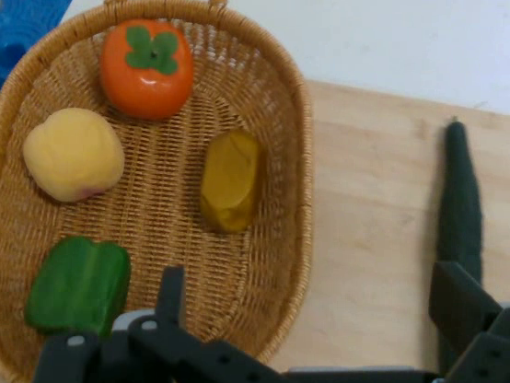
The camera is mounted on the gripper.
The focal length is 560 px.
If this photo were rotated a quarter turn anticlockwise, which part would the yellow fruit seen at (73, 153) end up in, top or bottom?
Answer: bottom
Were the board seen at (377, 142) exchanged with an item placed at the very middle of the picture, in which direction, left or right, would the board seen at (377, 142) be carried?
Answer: left
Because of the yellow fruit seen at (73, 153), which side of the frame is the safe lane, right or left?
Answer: right
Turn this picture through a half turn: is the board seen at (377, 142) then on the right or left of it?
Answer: left
